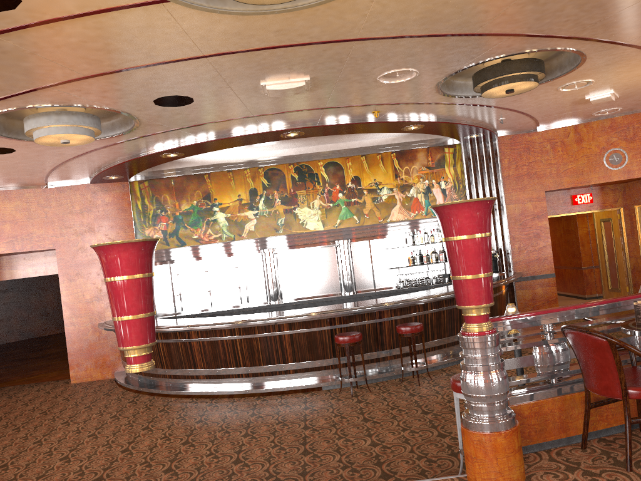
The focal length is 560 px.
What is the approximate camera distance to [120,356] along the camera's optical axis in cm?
1011

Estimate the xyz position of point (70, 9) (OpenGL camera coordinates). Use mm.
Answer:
(-1644, 1567, -3648)

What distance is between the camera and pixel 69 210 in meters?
10.0

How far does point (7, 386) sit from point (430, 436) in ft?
30.1

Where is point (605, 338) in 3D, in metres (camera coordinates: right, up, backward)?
(1.60, -0.51, -3.12)

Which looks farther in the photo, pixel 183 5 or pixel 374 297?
pixel 374 297

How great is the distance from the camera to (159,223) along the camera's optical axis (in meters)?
10.4

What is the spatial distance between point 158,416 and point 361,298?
4399mm

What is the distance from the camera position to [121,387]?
370 inches

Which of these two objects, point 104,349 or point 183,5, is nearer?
point 183,5

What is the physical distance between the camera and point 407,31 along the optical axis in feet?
15.5

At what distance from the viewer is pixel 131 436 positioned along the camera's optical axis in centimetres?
633

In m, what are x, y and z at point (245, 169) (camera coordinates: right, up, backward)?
(-1.42, 1.48, -10.42)

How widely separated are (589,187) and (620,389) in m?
8.54

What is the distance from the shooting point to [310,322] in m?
7.47

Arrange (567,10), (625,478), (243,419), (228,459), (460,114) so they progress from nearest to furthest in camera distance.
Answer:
1. (625,478)
2. (567,10)
3. (228,459)
4. (243,419)
5. (460,114)

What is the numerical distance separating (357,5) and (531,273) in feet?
24.5

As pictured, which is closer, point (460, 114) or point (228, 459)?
point (228, 459)

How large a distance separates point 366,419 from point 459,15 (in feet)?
13.2

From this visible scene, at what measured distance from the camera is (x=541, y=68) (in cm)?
617

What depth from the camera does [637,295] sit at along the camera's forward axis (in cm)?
387

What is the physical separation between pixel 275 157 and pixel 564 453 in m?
7.87

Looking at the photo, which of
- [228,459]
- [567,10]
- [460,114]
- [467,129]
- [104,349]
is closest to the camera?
[567,10]
